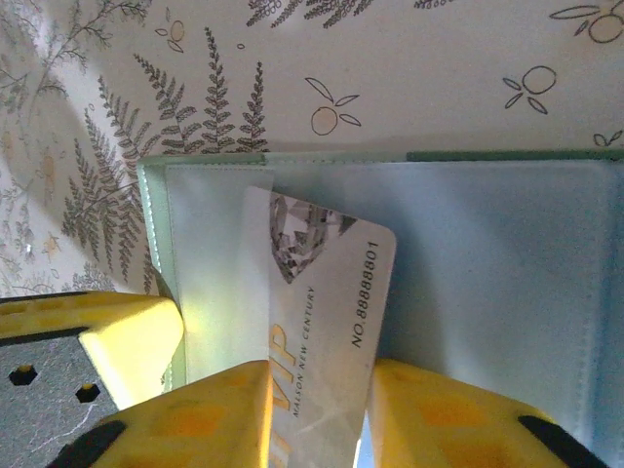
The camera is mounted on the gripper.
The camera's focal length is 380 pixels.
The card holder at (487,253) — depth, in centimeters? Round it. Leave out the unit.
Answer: 8
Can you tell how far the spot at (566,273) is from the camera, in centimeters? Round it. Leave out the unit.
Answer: 8
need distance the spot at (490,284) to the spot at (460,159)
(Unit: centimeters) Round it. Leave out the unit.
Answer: 3
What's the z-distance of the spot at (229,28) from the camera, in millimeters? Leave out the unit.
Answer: 122
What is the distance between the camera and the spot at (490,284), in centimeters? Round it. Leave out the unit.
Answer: 8
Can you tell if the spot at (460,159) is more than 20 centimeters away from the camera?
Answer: no
